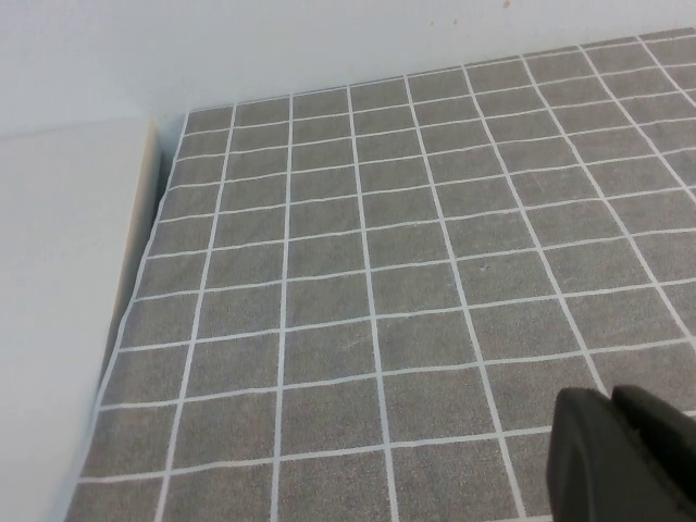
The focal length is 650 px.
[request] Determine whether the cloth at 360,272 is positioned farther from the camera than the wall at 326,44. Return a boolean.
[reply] false
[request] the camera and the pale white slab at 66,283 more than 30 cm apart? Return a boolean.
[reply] true
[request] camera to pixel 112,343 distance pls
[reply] ~0.37 m
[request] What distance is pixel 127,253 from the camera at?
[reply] ~0.44 m
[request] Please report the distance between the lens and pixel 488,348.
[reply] ~0.33 m
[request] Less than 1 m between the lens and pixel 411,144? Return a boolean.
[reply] true
